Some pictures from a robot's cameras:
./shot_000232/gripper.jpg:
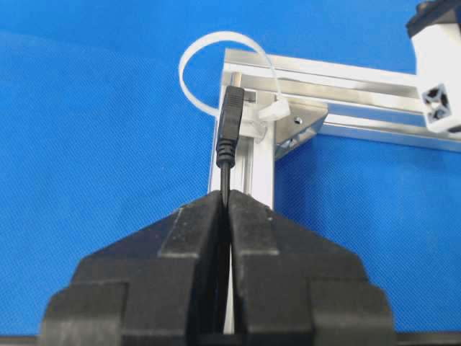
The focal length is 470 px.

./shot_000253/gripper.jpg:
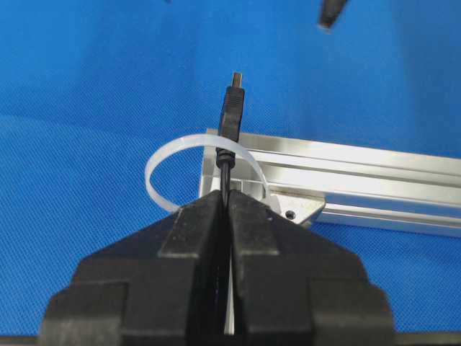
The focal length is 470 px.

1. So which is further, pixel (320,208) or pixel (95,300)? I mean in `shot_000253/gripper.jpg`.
Pixel (320,208)
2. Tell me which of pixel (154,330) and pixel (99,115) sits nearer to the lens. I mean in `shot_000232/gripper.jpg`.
Pixel (154,330)
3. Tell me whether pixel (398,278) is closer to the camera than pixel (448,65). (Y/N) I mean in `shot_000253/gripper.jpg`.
Y
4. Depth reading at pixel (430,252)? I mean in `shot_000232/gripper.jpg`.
23.9 cm
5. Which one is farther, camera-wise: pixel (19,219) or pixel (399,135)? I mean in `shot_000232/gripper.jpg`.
Pixel (399,135)
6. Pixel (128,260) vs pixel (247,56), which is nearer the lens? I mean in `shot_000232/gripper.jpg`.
Pixel (128,260)
